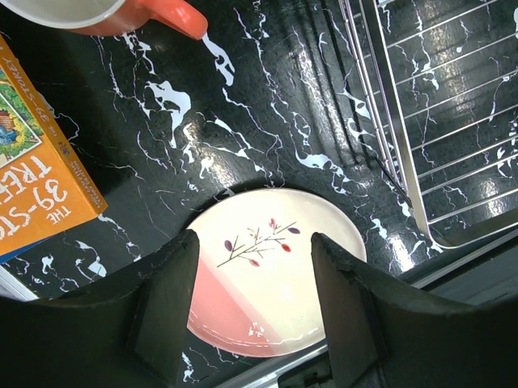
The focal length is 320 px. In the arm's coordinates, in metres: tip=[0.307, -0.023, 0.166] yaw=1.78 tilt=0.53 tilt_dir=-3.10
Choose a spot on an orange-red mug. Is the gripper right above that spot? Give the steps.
Orange-red mug: pixel (103, 18)
Spot straight below the gripper: (241, 161)
Gap right in the picture ≈ -0.073 m
Gap up in the picture ≈ 0.098 m
Picture right, in the arm's axes = (cos(yaw), sin(yaw)) = (cos(1.78), sin(1.78)) = (-0.208, 0.978)
Picture up, in the arm's axes = (-sin(yaw), cos(yaw)) = (-0.978, -0.208)
Move = gap right × picture right + gap up × picture up = -0.073 × (-0.208, 0.978) + 0.098 × (-0.978, -0.208) = (-0.081, -0.092) m
Goal = tip + move = (0.307, -0.023) + (-0.081, -0.092) = (0.226, -0.115) m
Distance to move = √((-0.081)² + (-0.092)²) = 0.123 m
Lined up (within 0.02 m)? 0.123 ≥ 0.02, so no
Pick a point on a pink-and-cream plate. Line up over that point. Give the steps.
Pink-and-cream plate: pixel (256, 306)
Spot straight below the gripper: (241, 161)
Gap right in the picture ≈ 0.015 m
Gap up in the picture ≈ -0.164 m
Picture right, in the arm's axes = (cos(yaw), sin(yaw)) = (cos(1.78), sin(1.78)) = (-0.208, 0.978)
Picture up, in the arm's axes = (-sin(yaw), cos(yaw)) = (-0.978, -0.208)
Move = gap right × picture right + gap up × picture up = 0.015 × (-0.208, 0.978) + (-0.164) × (-0.978, -0.208) = (0.157, 0.049) m
Goal = tip + move = (0.307, -0.023) + (0.157, 0.049) = (0.464, 0.026) m
Distance to move = √(0.157² + 0.049²) = 0.164 m
Lined up before the move (within 0.02 m)? 0.164 ≥ 0.02, so no
